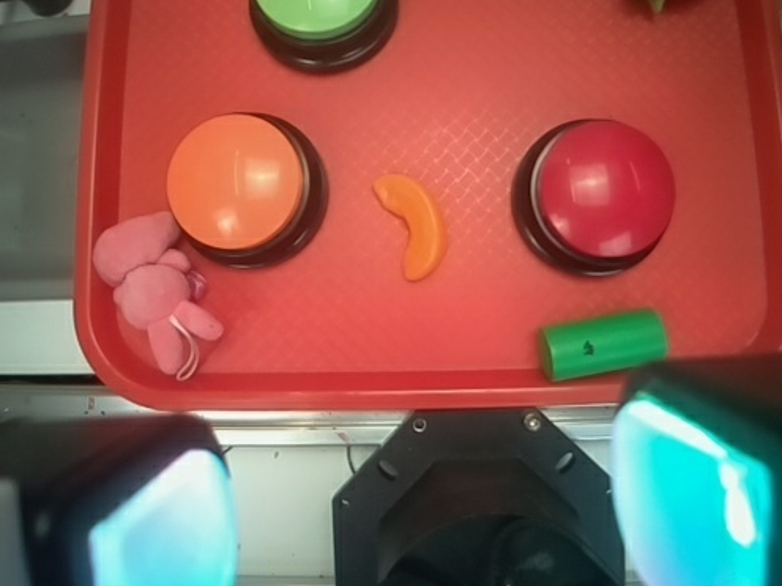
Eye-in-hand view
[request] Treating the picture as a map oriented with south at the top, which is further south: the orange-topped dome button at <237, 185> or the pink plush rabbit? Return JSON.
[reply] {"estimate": "the orange-topped dome button"}
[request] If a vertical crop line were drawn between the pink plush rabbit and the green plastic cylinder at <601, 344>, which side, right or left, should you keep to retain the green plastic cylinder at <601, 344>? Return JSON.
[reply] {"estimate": "right"}
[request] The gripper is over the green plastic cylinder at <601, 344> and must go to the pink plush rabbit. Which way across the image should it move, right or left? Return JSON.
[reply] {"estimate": "left"}
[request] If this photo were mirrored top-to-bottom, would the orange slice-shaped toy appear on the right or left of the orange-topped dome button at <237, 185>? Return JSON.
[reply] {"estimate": "right"}
